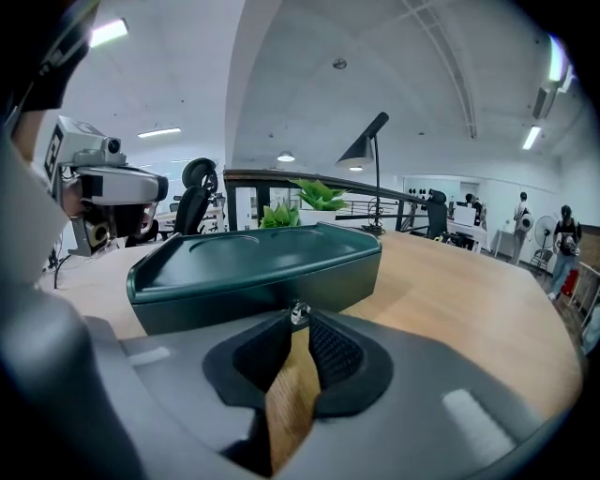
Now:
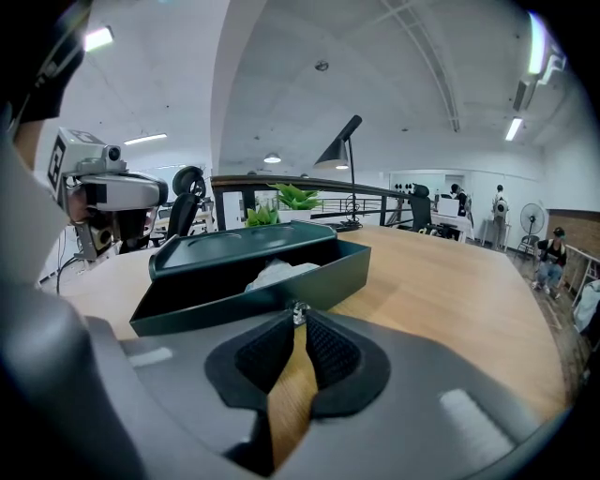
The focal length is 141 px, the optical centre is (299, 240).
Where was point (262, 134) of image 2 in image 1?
[277, 132]
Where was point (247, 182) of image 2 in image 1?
[262, 177]
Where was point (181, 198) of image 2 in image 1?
[190, 191]
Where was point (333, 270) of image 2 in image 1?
moved
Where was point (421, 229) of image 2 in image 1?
[437, 236]
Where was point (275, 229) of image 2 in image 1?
[297, 232]
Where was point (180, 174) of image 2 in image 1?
[191, 166]
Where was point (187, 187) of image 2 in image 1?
[198, 180]
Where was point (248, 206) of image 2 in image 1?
[264, 203]
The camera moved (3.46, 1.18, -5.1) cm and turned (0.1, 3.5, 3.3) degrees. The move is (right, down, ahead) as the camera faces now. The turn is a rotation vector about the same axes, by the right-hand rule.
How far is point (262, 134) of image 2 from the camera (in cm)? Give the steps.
Same point in image 1: (277, 132)
Lens distortion: too large to triangulate
Estimated depth ≈ 388.3 cm
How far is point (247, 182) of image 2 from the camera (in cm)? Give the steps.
Same point in image 1: (262, 177)
Lens distortion: small
Corrected for the turn = (262, 177) rotated by (-0.1, -3.5, -3.3) degrees = (249, 179)
Disparity in y = 179 − 182 = -3 px, too small to triangulate
Estimated depth ≈ 65.1 cm
